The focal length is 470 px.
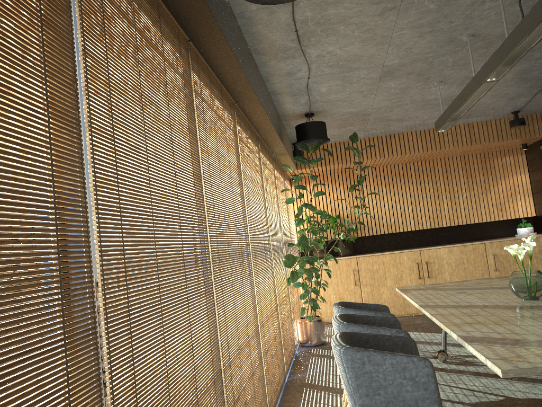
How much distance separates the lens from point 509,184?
381 inches

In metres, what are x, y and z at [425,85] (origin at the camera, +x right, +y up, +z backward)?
(2.02, 1.55, -6.13)

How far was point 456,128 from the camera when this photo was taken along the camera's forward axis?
28.8ft

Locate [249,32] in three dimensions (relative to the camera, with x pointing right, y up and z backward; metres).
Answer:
(-0.19, 1.48, -4.06)

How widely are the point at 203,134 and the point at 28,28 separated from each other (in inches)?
74.3

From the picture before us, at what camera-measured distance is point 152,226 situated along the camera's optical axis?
211 cm

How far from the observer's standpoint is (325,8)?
3.80 meters

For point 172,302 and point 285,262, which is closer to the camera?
point 172,302

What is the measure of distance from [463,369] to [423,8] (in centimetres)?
391

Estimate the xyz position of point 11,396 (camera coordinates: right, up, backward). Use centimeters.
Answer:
(-61, -46, -111)

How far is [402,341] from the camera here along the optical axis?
3.60 m

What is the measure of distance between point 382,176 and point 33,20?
361 inches

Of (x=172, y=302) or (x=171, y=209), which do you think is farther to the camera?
(x=171, y=209)

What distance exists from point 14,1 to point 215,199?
210cm

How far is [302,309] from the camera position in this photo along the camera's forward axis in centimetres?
772

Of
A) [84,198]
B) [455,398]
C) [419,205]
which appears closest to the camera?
[84,198]

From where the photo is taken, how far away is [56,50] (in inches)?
59.5

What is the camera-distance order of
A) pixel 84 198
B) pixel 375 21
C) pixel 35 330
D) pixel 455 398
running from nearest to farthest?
pixel 35 330, pixel 84 198, pixel 375 21, pixel 455 398

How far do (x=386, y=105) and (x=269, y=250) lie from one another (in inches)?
115

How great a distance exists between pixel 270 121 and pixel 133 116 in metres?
3.44

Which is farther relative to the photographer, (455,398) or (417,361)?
(455,398)

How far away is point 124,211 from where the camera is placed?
6.04ft

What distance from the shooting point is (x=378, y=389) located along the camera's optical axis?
3023mm
